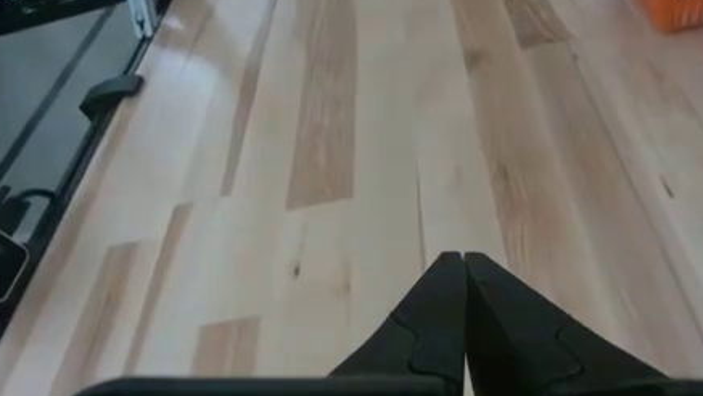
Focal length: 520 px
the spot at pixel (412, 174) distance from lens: 33.0cm
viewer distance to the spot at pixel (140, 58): 55.3cm
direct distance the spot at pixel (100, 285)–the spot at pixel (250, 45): 25.6cm
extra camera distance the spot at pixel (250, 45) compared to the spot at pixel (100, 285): 14.9cm
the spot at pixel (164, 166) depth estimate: 41.7cm
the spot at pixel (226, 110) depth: 44.4cm
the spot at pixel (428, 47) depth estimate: 41.5cm
